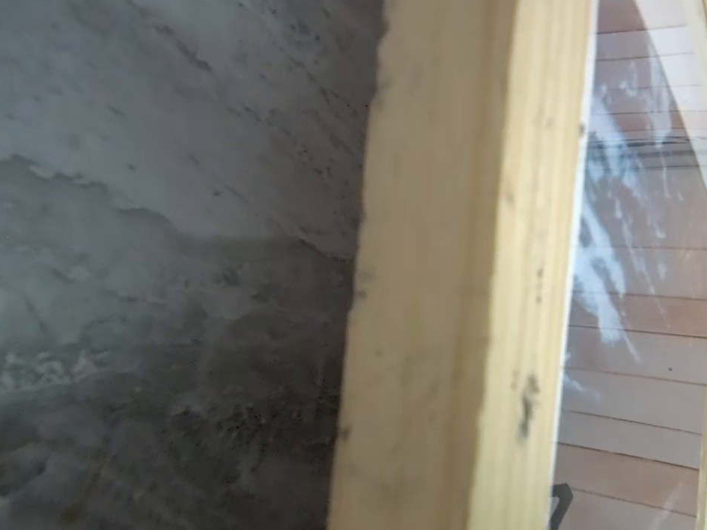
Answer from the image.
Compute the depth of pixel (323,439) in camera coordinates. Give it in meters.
0.127
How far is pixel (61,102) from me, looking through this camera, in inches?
4.0
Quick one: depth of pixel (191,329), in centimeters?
11.2
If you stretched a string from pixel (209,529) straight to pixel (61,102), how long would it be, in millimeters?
79
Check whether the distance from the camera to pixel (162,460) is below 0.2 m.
Yes.
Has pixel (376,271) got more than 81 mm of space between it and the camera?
No.
